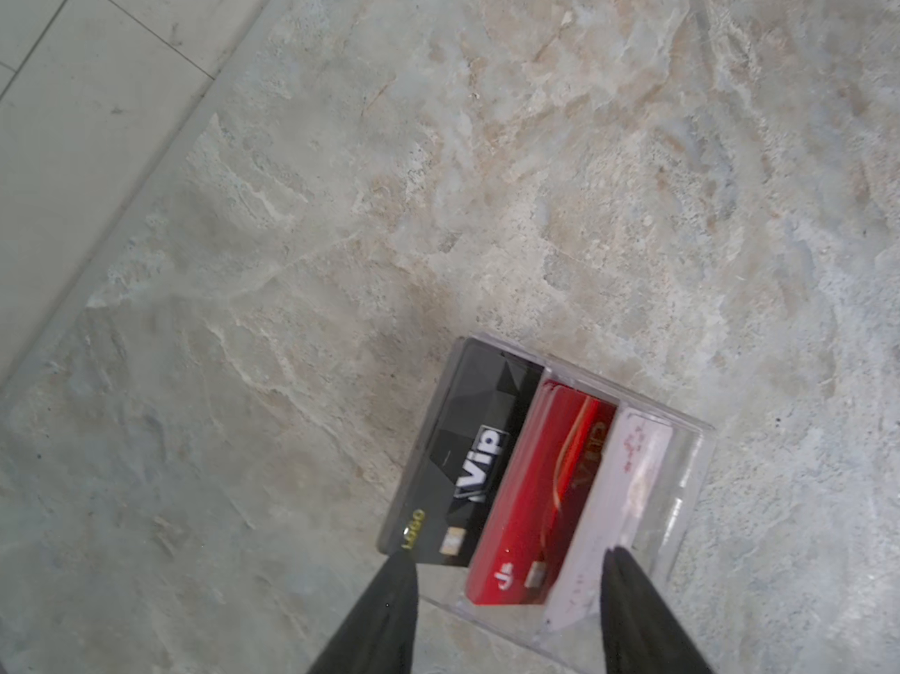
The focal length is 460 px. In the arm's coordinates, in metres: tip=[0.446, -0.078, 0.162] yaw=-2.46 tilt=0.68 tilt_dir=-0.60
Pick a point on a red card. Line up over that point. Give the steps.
Red card: pixel (555, 460)
Spot straight below the gripper: (555, 483)
Error right in the picture ≈ 0.000 m
Error up in the picture ≈ 0.009 m
Picture right, in the arm's axes = (cos(yaw), sin(yaw)) = (cos(-2.46), sin(-2.46)) = (-0.777, -0.630)
Picture up, in the arm's axes = (-sin(yaw), cos(yaw)) = (0.630, -0.777)
Move = error right × picture right + error up × picture up = 0.000 × (-0.777, -0.630) + 0.009 × (0.630, -0.777) = (0.006, -0.007) m
Target = tip + move = (0.446, -0.078) + (0.006, -0.007) = (0.452, -0.085) m
Distance to move = √(0.006² + (-0.007)²) = 0.009 m
Lined up before the move (within 0.02 m)? 0.009 < 0.02, so yes
